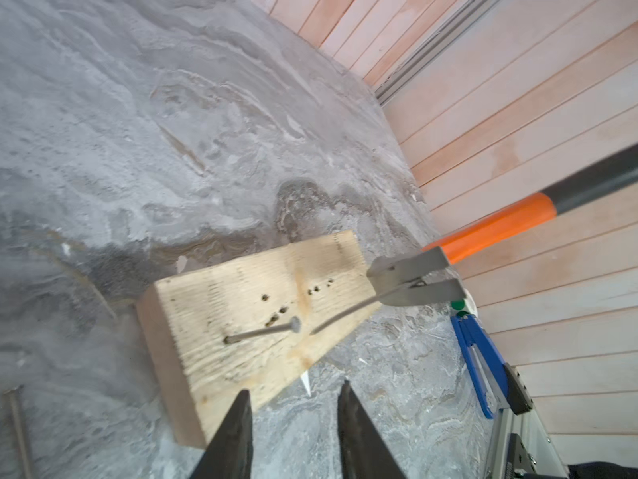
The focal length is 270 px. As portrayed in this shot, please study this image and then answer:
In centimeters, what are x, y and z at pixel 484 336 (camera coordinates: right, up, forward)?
(26.2, -14.6, 45.2)

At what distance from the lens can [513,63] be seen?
0.598 meters

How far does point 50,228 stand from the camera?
13.2 centimetres

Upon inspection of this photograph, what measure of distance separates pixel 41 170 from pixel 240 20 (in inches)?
13.19

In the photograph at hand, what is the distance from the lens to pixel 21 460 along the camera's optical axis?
9.7 cm

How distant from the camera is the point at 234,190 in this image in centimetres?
23.7

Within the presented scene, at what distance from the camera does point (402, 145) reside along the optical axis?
2.430 ft

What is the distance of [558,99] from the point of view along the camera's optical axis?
0.569 metres

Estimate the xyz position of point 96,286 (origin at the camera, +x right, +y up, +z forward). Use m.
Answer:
(-0.123, -0.024, 0.137)

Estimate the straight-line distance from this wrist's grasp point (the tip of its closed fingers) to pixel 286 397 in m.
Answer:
0.118

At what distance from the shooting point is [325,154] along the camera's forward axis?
1.269ft

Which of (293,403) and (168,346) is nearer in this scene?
(168,346)

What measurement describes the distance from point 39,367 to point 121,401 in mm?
39

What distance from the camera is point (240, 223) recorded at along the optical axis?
0.227 metres

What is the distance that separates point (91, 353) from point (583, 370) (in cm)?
82.2

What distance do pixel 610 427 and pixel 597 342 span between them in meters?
0.162

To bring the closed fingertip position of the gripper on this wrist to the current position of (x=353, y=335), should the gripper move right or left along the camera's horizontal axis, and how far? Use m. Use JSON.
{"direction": "right", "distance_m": 0.043}

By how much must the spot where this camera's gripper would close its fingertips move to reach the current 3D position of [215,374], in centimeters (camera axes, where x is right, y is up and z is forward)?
(-4.4, -1.1, 3.5)

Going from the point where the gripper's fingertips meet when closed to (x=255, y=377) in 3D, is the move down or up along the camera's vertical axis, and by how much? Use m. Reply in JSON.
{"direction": "down", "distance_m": 0.019}

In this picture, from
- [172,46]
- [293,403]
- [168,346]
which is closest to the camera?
[168,346]

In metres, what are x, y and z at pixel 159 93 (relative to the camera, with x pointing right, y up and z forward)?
(-0.135, 0.115, 0.218)

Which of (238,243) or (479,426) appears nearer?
(238,243)

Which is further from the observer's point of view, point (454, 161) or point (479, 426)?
point (454, 161)

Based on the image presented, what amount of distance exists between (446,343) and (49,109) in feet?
1.677

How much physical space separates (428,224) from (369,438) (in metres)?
0.577

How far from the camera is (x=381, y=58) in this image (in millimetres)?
640

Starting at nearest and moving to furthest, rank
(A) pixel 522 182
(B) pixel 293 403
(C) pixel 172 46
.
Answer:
(B) pixel 293 403 → (C) pixel 172 46 → (A) pixel 522 182
